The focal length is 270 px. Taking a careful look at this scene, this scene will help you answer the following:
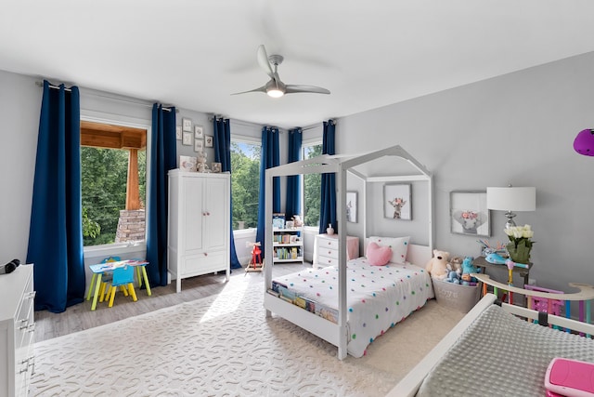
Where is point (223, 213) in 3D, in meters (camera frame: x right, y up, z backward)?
(-1.18, -0.24, -4.34)

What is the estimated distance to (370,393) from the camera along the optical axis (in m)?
1.93

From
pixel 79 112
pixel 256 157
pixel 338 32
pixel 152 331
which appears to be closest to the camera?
pixel 338 32

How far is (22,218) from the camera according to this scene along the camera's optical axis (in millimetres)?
3193

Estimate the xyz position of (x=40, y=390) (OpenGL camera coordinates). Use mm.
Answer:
(-1853, -1387, -1954)

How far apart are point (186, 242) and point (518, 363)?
3767 millimetres

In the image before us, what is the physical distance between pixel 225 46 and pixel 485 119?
3061 mm

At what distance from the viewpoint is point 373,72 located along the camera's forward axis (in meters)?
3.07

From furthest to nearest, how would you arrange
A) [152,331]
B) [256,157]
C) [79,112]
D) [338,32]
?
[256,157]
[79,112]
[152,331]
[338,32]

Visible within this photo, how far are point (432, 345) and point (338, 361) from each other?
3.05ft

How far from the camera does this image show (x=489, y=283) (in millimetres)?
2373

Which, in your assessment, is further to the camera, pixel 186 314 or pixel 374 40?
pixel 186 314

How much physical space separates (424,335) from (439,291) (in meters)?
0.83

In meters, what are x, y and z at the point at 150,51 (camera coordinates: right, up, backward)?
(-1.41, 1.42, -2.62)

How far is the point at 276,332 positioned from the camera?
9.01 ft

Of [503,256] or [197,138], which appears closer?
[503,256]

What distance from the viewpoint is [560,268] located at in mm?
2771

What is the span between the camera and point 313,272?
325cm

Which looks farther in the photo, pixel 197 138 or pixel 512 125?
pixel 197 138

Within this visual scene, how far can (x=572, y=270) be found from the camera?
2705 mm

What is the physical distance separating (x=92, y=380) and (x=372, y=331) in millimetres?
2322

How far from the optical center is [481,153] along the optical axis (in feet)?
10.8

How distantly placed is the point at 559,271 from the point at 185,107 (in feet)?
17.3
